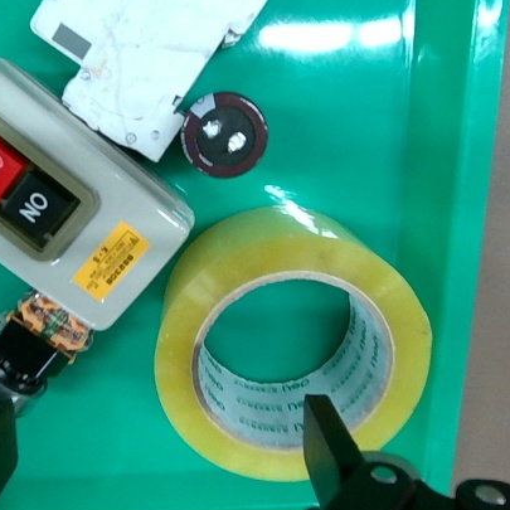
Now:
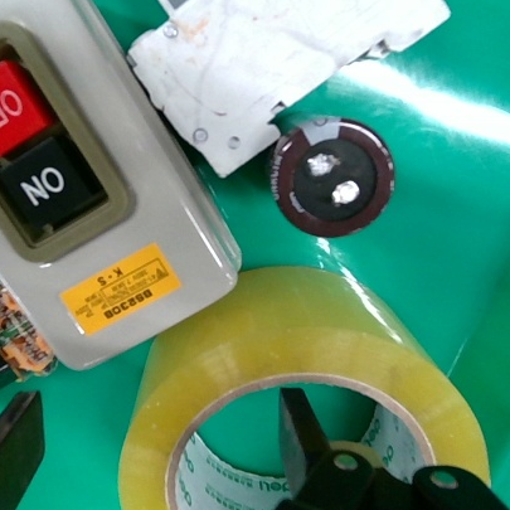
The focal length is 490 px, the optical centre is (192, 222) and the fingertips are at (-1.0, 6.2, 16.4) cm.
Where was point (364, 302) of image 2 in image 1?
[300, 217]
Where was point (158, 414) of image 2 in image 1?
[170, 343]
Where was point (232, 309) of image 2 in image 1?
[201, 254]
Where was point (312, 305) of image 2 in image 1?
[256, 230]
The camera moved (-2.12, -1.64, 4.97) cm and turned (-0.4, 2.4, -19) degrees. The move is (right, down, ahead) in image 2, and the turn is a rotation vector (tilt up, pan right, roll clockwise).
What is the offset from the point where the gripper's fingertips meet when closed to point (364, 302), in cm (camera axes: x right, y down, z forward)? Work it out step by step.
Same point in image 1: (300, 217)
Lens distortion: small
With the camera's turn undone = (300, 217) rotated by (0.4, -2.4, 19) degrees = (275, 245)
Disparity in x = 275 − 364 = -89 px
Pixels from centre = 275 − 192 = 83 px
Depth = (focal length × move right − pixels from centre × move ahead) ÷ disparity = (490 × (-2.12) − 83 × 4.97) ÷ (-89) = (-1038.8 − 412.51) ÷ (-89) = -1451.31 ÷ (-89) = 16.3 cm
Right of the camera = (x − centre x) × depth ÷ focal length = (364 − 192) × 16.3 ÷ 490 = 5.7 cm
Down from the camera = (y − centre y) × depth ÷ focal length = (302 − 222) × 16.3 ÷ 490 = 2.7 cm
From the fingertips = (right, down, depth) − fingertips = (5.7, 2.7, 16.3) − (-1.0, 6.2, 16.4) = (6.7, -3.5, -0.1) cm
Is that point where the fingertips would close? no
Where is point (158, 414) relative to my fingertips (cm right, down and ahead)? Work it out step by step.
Same point in image 1: (170, 343)
Lens distortion: small
With the camera's turn undone = (170, 343) rotated by (0.4, -2.4, 19) degrees = (112, 323)
Disparity in y = 323 − 414 = -91 px
Pixels from centre = 323 − 222 = 101 px
Depth = (focal length × move down − pixels from centre × move ahead) ÷ disparity = (490 × (-1.64) − 101 × 4.97) ÷ (-91) = (-803.6 − 501.97) ÷ (-91) = -1305.57 ÷ (-91) = 14.3 cm
Right of the camera = (x − centre x) × depth ÷ focal length = (158 − 192) × 14.3 ÷ 490 = -1.0 cm
Down from the camera = (y − centre y) × depth ÷ focal length = (414 − 222) × 14.3 ÷ 490 = 5.6 cm
From the fingertips = (right, down, depth) − fingertips = (-1.0, 5.6, 14.3) − (-1.0, 6.2, 16.4) = (0.0, -0.6, -2.1) cm
Is that point where the fingertips would close? yes
